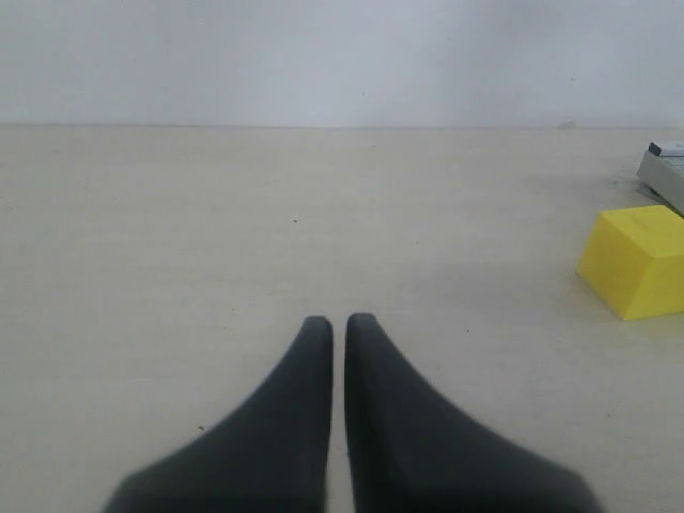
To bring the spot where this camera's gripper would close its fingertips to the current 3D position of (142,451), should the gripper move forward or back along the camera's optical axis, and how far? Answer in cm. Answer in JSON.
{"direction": "forward", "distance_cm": 16.7}

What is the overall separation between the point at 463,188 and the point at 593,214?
12.8cm

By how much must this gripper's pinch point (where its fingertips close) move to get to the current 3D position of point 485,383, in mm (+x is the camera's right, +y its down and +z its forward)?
(91, 63, 216)

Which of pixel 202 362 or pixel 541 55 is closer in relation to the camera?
pixel 202 362

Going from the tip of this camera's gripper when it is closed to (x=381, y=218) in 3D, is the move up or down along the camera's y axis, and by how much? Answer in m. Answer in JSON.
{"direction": "up", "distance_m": 0.046}

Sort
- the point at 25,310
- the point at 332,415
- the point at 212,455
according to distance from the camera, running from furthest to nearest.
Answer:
1. the point at 25,310
2. the point at 332,415
3. the point at 212,455

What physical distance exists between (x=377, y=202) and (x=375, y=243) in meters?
0.074

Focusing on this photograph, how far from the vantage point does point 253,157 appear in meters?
0.601

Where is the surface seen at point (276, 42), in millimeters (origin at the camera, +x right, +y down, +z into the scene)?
(-74, -223, 617)

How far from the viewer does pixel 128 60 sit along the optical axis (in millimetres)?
617

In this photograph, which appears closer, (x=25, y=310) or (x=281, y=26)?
(x=25, y=310)

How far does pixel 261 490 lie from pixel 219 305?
34.6 cm

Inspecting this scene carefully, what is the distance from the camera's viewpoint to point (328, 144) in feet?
2.104

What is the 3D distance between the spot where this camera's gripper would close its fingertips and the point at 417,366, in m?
0.236

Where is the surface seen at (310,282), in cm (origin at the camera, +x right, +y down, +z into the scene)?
(-2.3, 3.9, 41.4)

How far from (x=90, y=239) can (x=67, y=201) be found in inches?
3.02

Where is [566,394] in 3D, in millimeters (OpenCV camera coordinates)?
(141, 100, 329)

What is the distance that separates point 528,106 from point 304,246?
40.5cm

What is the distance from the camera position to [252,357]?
0.345 meters

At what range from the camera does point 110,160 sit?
0.579 m

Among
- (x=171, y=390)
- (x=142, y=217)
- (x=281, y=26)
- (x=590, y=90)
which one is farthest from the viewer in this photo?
(x=590, y=90)

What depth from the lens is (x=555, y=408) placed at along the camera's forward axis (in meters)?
0.320

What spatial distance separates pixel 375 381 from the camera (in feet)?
0.281

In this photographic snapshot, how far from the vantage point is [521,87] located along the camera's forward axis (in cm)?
67.4

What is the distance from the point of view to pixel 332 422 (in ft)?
0.992

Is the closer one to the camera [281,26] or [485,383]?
[485,383]

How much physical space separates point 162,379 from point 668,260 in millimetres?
344
